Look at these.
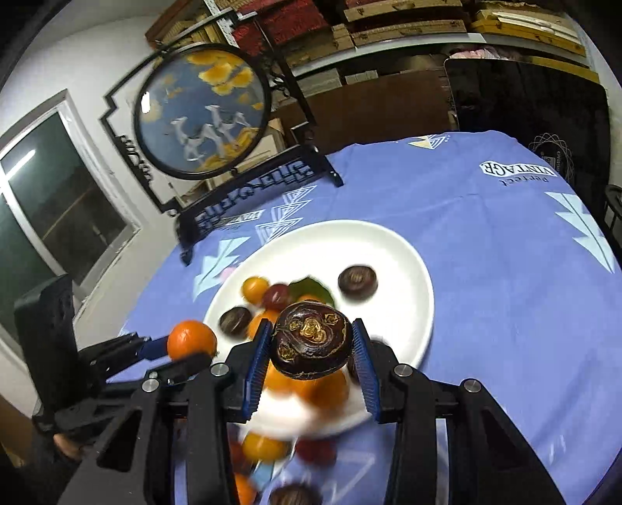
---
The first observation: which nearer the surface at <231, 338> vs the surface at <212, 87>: The surface at <231, 338>.
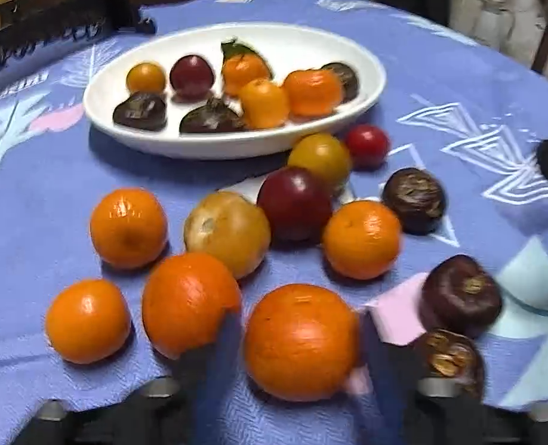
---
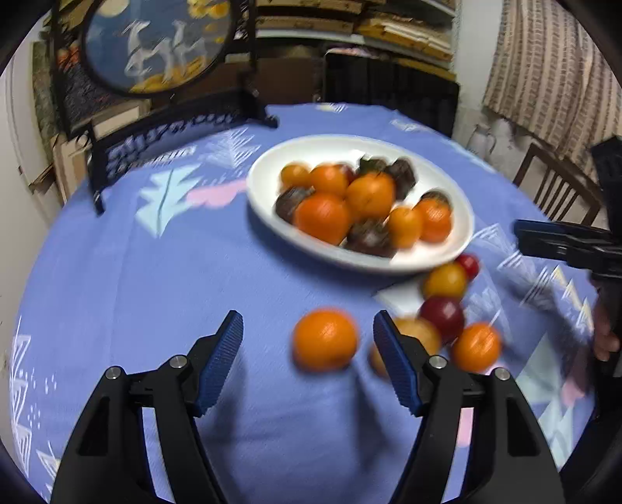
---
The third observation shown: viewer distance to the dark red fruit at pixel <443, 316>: 6 inches.
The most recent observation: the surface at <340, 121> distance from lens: 20 inches.
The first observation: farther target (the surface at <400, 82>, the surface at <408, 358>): The surface at <400, 82>.
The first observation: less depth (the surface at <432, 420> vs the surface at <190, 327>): The surface at <432, 420>.
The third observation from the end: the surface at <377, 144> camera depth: 22 inches.
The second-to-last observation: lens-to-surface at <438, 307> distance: 6 inches.
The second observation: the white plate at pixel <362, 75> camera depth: 12 inches.
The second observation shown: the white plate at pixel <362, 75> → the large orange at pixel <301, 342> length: 10 inches.
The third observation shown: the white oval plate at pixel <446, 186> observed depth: 11 inches.
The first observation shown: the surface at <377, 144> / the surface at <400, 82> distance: 24 inches.
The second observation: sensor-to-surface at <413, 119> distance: 12 inches.
